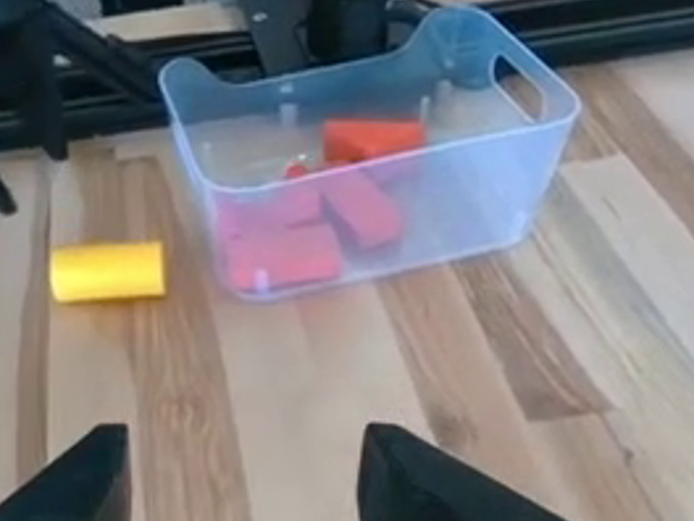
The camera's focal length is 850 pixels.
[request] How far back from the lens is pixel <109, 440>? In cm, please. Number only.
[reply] 9.6
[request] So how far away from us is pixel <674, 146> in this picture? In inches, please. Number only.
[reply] 22.5
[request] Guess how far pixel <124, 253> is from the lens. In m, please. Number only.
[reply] 0.450
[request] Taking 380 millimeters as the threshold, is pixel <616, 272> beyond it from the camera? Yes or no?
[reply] Yes
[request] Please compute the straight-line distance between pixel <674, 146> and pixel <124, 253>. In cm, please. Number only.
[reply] 34.1
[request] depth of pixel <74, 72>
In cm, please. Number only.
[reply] 59.6
